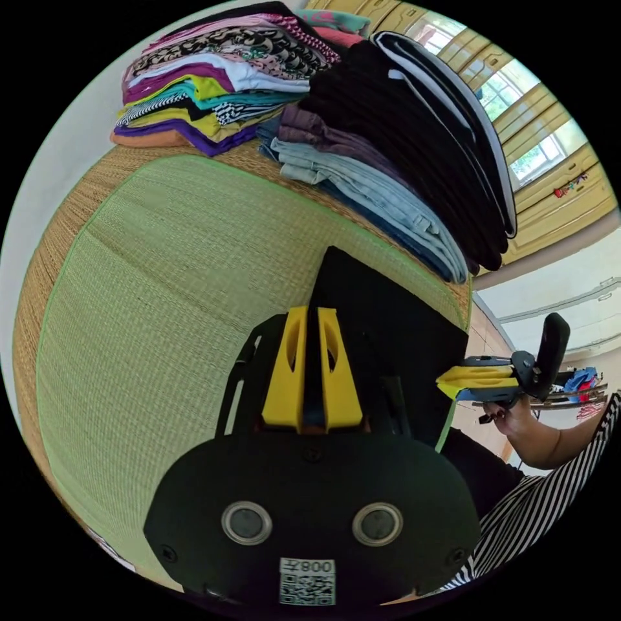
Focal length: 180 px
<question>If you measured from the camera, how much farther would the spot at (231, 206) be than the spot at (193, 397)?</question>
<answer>Around 5.7 cm</answer>
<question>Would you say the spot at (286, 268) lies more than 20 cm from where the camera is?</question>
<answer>Yes</answer>
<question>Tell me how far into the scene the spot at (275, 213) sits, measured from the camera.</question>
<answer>Around 24.6 cm</answer>
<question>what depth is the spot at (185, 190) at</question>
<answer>Around 21.0 cm</answer>
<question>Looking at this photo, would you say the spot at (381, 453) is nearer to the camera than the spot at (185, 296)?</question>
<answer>Yes</answer>
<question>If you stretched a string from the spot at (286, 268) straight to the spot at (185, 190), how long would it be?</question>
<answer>Around 22.7 cm</answer>
